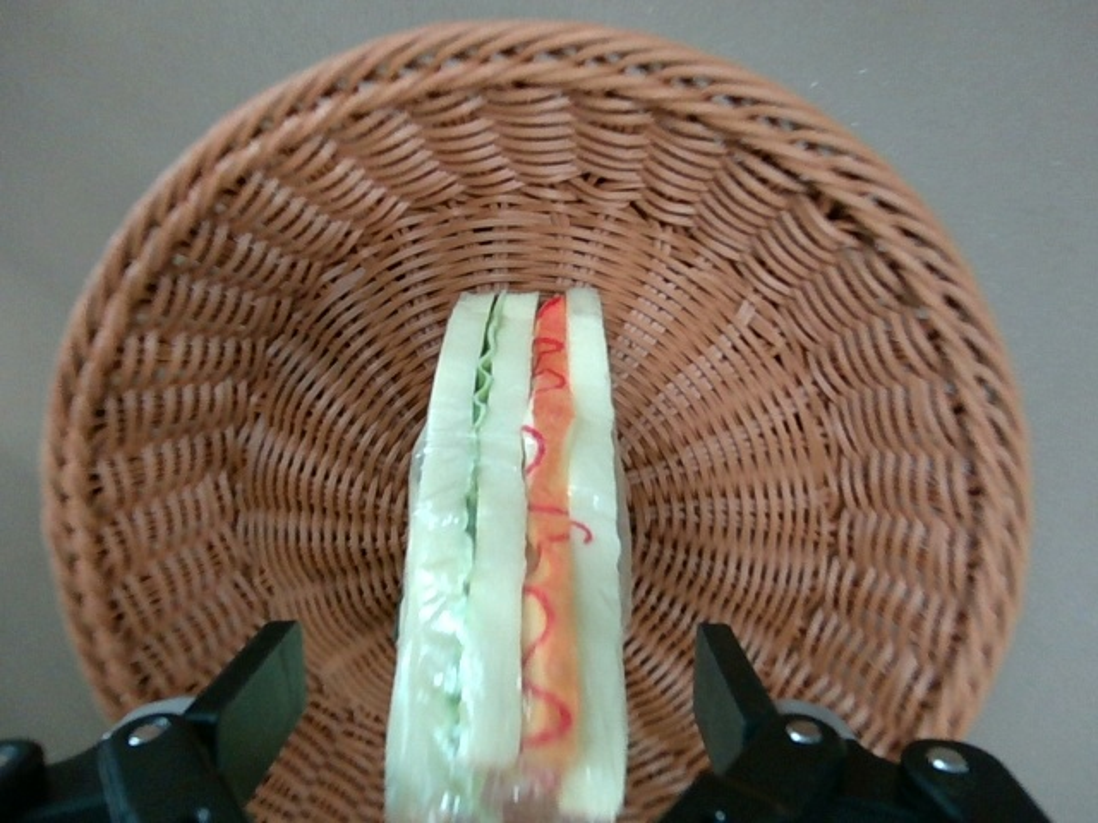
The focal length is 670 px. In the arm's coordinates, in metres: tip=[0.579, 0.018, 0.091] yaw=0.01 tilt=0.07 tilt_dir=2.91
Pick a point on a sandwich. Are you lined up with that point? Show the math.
Sandwich: at (517, 547)
Where the gripper would land: (504, 633)
Gap right in the picture ≈ 0.004 m
Gap up in the picture ≈ 0.024 m
Picture right, in the arm's axes = (cos(yaw), sin(yaw)) = (cos(0.01), sin(0.01)) = (1.000, 0.010)
Picture up, in the arm's axes = (-sin(yaw), cos(yaw)) = (-0.010, 1.000)
Move = gap right × picture right + gap up × picture up = 0.004 × (1.000, 0.010) + 0.024 × (-0.010, 1.000) = (0.004, 0.024) m
New position = tip + move = (0.579, 0.018) + (0.004, 0.024) = (0.583, 0.042) m
Distance to move = √(0.004² + 0.024²) = 0.024 m
Lined up (within 0.02 m)? 0.024 ≥ 0.02, so no
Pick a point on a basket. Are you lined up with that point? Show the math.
Basket: at (822, 343)
Where the gripper would land: (504, 633)
Gap right in the picture ≈ 0.098 m
Gap up in the picture ≈ 0.068 m
Picture right, in the arm's axes = (cos(yaw), sin(yaw)) = (cos(0.01), sin(0.01)) = (1.000, 0.010)
Picture up, in the arm's axes = (-sin(yaw), cos(yaw)) = (-0.010, 1.000)
Move = gap right × picture right + gap up × picture up = 0.098 × (1.000, 0.010) + 0.068 × (-0.010, 1.000) = (0.097, 0.069) m
New position = tip + move = (0.579, 0.018) + (0.097, 0.069) = (0.676, 0.087) m
Distance to move = √(0.097² + 0.069²) = 0.119 m
Lined up (within 0.02 m)? 0.119 ≥ 0.02, so no
